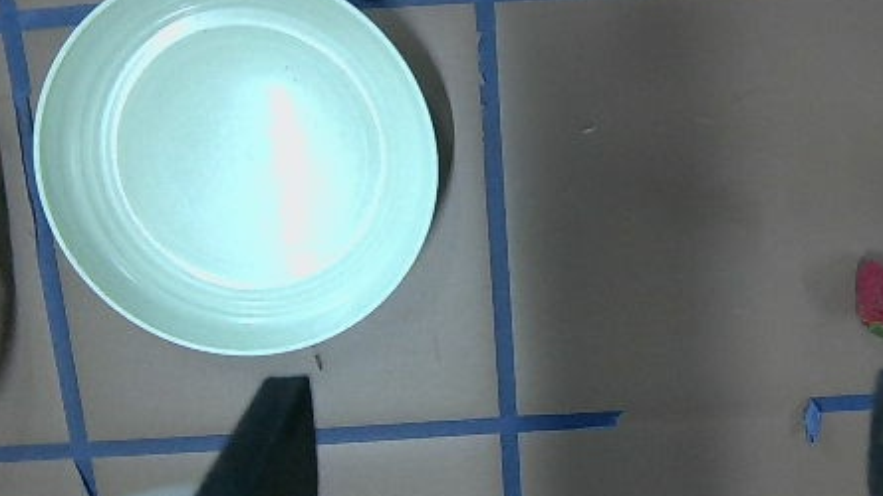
Edge to edge, the pale mint-green plate spans 19.9 centimetres.
